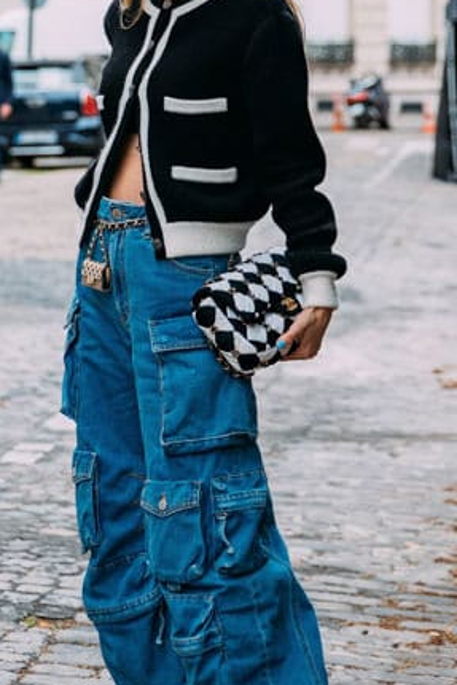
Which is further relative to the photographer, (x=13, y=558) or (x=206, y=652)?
(x=13, y=558)

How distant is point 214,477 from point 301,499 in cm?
379

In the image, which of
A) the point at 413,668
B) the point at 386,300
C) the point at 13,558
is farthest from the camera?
the point at 386,300

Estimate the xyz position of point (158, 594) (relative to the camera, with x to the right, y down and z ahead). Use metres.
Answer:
(-0.13, 0.47, 4.07)

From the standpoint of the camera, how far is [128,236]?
3961mm

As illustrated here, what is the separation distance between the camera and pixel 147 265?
3.92 m

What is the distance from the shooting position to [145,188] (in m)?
3.93

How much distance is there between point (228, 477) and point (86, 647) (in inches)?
72.0

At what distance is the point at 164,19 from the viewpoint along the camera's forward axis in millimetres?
3990

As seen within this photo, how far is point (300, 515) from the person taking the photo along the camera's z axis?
7365 millimetres

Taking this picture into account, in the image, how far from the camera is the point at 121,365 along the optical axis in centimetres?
404

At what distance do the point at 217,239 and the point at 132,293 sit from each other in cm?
18

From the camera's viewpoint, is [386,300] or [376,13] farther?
[376,13]

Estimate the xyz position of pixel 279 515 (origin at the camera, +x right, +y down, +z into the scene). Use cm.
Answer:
(17, 57, 732)

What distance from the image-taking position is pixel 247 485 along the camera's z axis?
3.90m

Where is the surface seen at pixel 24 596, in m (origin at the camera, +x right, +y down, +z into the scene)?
(-0.57, 0.71, 6.11)

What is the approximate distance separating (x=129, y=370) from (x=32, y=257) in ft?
40.7

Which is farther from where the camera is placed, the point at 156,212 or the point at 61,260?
the point at 61,260

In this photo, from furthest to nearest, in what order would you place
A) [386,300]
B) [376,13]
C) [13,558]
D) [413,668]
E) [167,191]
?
1. [376,13]
2. [386,300]
3. [13,558]
4. [413,668]
5. [167,191]

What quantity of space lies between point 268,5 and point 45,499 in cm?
382

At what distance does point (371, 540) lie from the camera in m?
7.00

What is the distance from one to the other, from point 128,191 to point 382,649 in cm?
207

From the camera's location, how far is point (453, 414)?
32.0 ft
